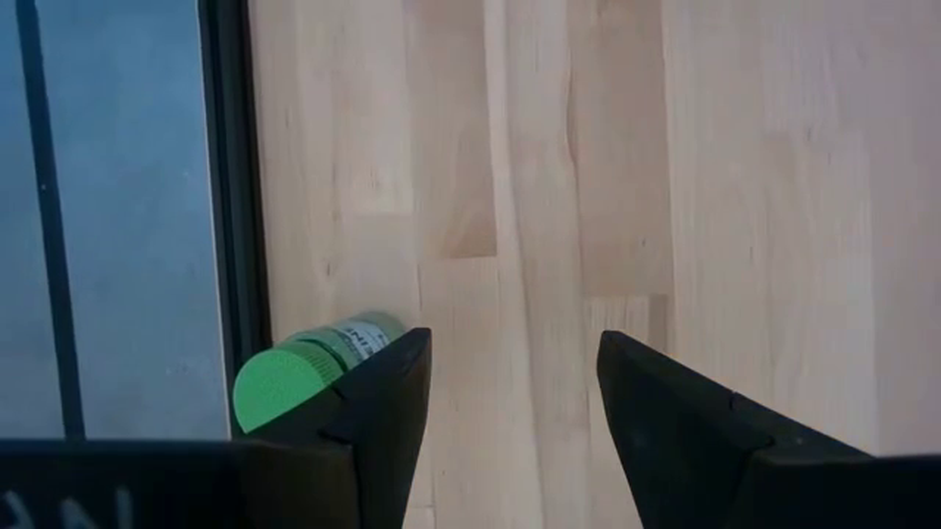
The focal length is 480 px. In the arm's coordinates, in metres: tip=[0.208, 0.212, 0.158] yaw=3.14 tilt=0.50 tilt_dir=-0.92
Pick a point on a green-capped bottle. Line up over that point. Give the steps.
Green-capped bottle: at (302, 373)
Where the gripper would land: (586, 315)
Error right in the picture ≈ -0.105 m
Error up in the picture ≈ -0.020 m
Picture right, in the arm's axes = (cos(yaw), sin(yaw)) = (cos(3.14), sin(3.14)) = (-1.000, 0.002)
Picture up, in the arm's axes = (-sin(yaw), cos(yaw)) = (-0.002, -1.000)
Move = error right × picture right + error up × picture up = -0.105 × (-1.000, 0.002) + (-0.020) × (-0.002, -1.000) = (0.105, 0.020) m
Target = tip + move = (0.208, 0.212) + (0.105, 0.020) = (0.313, 0.232) m
Length of the move = √(0.105² + 0.020²) = 0.107 m
Lined up to begin with (within 0.02 m)? 0.107 ≥ 0.02, so no
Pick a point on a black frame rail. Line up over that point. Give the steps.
Black frame rail: at (235, 175)
Where the gripper would land: (586, 315)
Error right in the picture ≈ -0.210 m
Error up in the picture ≈ 0.087 m
Picture right, in the arm's axes = (cos(yaw), sin(yaw)) = (cos(3.14), sin(3.14)) = (-1.000, 0.002)
Picture up, in the arm's axes = (-sin(yaw), cos(yaw)) = (-0.002, -1.000)
Move = error right × picture right + error up × picture up = -0.210 × (-1.000, 0.002) + 0.087 × (-0.002, -1.000) = (0.210, -0.087) m
Target = tip + move = (0.208, 0.212) + (0.210, -0.087) = (0.418, 0.125) m
Length of the move = √(0.210² + (-0.087)²) = 0.227 m
Lined up to begin with (within 0.02 m)? 0.227 ≥ 0.02, so no
